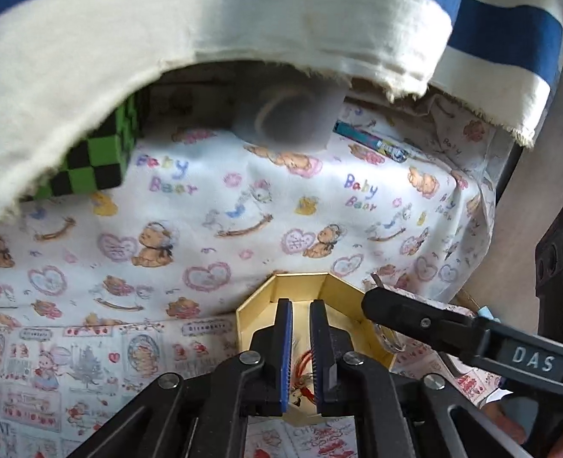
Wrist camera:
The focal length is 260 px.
Input: Estimate the extra distance from the camera to point (210, 115) compared with point (167, 41). Give it in centimetres. Digits only.
Output: 12.0
Input: What's the difference between how far point (272, 128) is and how far point (282, 61) is from the camera (centimetres)? Digits only.
Output: 6.3
Input: Estimate the distance that separates point (272, 128) and point (505, 321). Give it in centimetres. Digits only.
Output: 38.4
Input: Which one's further back, point (211, 53) or point (505, 321)?
Output: point (505, 321)
Input: How distant is point (210, 115) from point (282, 61) (centimetres)? Digits only.
Output: 12.1
